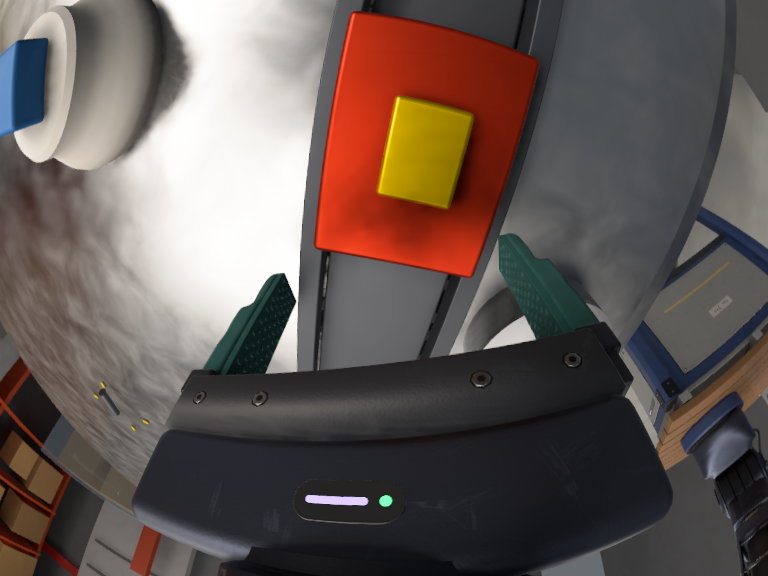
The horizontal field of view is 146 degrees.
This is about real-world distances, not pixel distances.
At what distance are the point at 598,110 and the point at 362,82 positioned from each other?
0.135m

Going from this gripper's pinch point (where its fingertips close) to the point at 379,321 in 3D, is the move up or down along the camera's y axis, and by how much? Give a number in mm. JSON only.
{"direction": "down", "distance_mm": 31}

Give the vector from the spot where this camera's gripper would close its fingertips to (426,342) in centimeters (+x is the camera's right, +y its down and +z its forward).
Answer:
(2.5, 4.6, 4.8)

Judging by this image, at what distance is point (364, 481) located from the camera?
4.3cm

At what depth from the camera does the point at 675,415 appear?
0.350m

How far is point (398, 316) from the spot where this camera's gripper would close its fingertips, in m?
0.046

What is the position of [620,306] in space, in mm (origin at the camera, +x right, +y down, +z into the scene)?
(193, 15, 193)

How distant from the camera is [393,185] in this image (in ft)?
0.360

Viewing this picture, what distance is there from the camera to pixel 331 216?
5.11 inches

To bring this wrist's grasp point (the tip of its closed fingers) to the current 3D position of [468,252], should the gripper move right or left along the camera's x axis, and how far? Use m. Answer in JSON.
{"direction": "right", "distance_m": 0.036}

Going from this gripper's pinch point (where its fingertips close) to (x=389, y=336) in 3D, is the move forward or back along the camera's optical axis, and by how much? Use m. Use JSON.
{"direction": "forward", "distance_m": 0.046}

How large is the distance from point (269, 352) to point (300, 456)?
85 mm

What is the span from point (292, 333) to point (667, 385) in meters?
0.708

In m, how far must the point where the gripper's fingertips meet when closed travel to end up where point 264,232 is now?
0.083

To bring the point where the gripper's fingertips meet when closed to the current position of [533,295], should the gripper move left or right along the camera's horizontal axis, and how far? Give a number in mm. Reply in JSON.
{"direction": "right", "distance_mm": 51}

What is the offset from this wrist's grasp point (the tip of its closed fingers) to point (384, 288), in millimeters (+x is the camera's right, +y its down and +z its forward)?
(-3, 9, 25)

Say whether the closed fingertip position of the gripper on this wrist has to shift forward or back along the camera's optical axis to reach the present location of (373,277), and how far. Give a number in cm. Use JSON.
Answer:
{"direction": "forward", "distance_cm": 2.2}

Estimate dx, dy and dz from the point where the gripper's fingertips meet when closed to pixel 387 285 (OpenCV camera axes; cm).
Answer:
(-0.1, 0.8, 2.4)

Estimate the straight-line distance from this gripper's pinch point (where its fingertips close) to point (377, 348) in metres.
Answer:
0.073

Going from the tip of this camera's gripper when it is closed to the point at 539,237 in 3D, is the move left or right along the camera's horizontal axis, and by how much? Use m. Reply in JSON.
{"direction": "right", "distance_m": 0.093}
